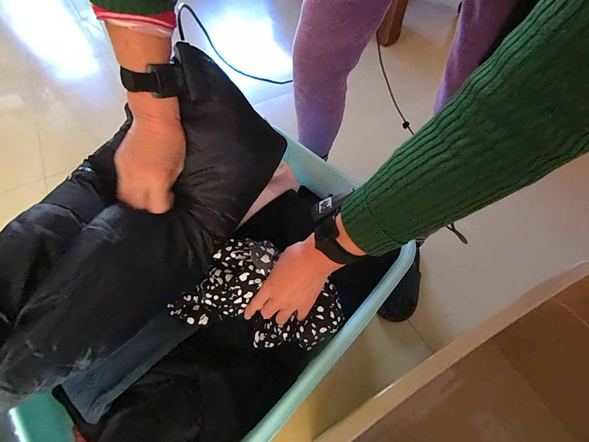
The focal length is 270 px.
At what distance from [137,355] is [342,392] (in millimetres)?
554

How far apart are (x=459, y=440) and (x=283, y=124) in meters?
1.391

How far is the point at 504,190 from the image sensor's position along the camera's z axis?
0.213m

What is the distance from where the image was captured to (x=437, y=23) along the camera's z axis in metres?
2.104

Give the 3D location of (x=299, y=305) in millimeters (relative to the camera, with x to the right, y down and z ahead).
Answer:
(7, 123, 391)

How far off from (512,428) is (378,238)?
861 millimetres

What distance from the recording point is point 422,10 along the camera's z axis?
2.133 metres

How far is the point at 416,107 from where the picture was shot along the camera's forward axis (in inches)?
88.02

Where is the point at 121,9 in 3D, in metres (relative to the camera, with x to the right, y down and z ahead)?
(-0.169, -0.206, 0.261)

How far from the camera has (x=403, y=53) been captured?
2246 mm

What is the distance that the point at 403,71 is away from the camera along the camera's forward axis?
2.263m

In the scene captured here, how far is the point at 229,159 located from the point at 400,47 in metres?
2.464

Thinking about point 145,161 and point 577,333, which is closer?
point 145,161

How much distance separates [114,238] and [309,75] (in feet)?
1.548

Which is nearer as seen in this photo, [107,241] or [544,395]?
[107,241]

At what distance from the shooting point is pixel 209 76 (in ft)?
1.252

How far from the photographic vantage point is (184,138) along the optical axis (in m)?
0.371

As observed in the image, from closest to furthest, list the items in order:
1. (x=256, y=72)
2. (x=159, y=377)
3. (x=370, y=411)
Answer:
(x=370, y=411)
(x=159, y=377)
(x=256, y=72)

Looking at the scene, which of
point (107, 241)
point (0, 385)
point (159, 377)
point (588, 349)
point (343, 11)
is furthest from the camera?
point (588, 349)

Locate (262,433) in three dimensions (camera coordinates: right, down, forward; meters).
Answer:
(-0.040, 0.265, 0.334)

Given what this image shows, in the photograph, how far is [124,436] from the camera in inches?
14.17

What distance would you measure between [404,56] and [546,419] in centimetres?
246.8

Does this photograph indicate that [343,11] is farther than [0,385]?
Yes
